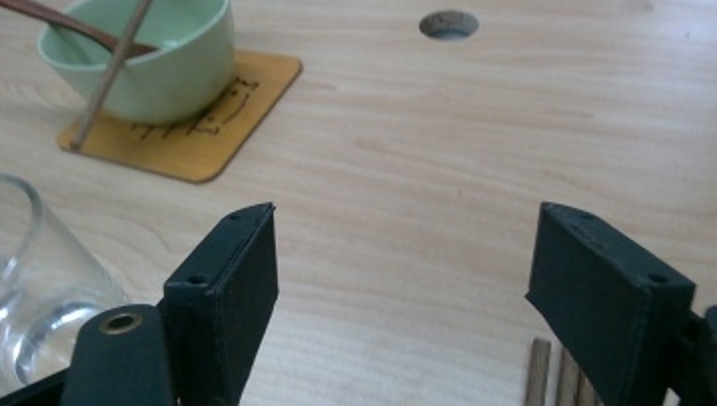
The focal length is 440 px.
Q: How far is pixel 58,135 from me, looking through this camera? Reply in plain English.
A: It's roughly 12.7 inches from the lens.
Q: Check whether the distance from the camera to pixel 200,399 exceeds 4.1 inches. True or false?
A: false
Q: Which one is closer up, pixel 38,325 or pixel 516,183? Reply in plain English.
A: The nearer one is pixel 38,325.
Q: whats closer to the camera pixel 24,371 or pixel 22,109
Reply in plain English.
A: Pixel 24,371 is the nearer one.
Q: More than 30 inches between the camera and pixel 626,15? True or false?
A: false
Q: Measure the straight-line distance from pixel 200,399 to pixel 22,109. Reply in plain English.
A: Roughly 15.2 inches in a straight line.
